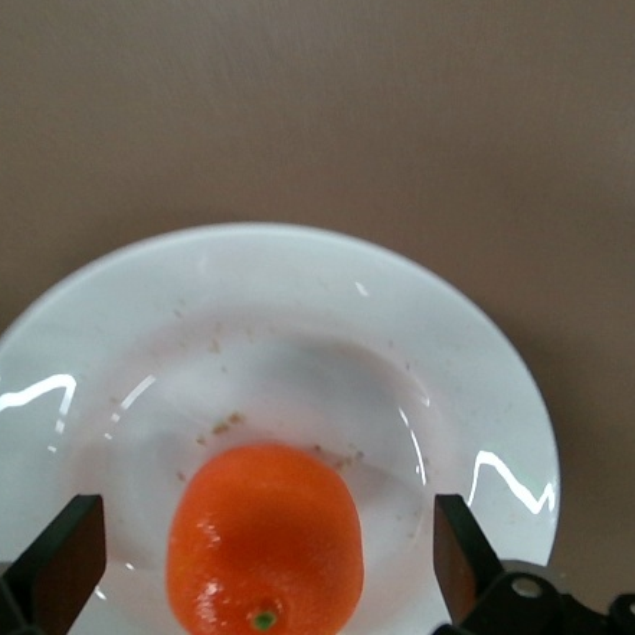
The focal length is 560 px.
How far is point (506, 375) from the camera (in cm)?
20.0
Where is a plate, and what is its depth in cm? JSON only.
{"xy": [203, 340], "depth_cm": 21.5}
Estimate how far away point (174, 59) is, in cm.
19.8
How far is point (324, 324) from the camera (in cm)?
21.0
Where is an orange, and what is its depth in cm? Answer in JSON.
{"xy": [264, 556], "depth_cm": 17.1}
